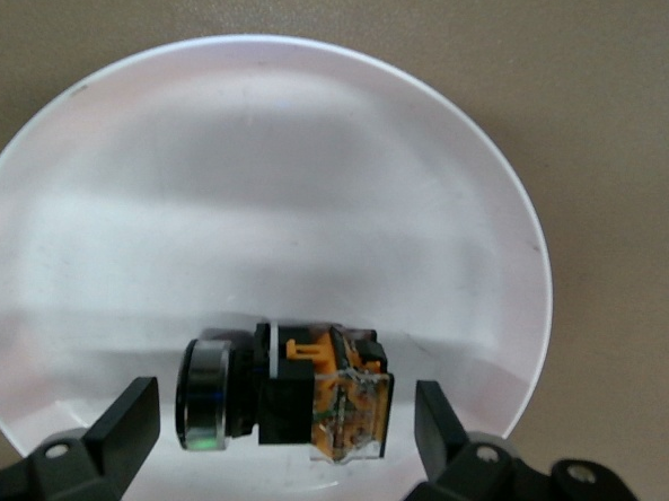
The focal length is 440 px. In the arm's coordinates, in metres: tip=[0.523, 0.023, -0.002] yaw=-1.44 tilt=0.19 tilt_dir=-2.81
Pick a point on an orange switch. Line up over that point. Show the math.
Orange switch: pixel (295, 400)
Going straight down, the gripper lands at: (291, 390)
Offset right in the picture: about 0.002 m
Offset up in the picture: about 0.016 m, after correcting for the viewing angle (in raw pixels, the point is below the landing spot)
Picture right, in the arm's axes = (cos(yaw), sin(yaw)) = (cos(-1.44), sin(-1.44)) = (0.130, -0.991)
Picture up, in the arm's axes = (-sin(yaw), cos(yaw)) = (0.991, 0.130)
Move = offset right * picture right + offset up * picture up = 0.002 * (0.130, -0.991) + 0.016 * (0.991, 0.130) = (0.016, 0.000) m
Target = tip + move = (0.523, 0.023) + (0.016, 0.000) = (0.539, 0.023) m
Distance to move = sqrt(0.016^2 + 0.000^2) = 0.016 m
Already lined up (within 0.02 m)? 0.016 < 0.02, so yes
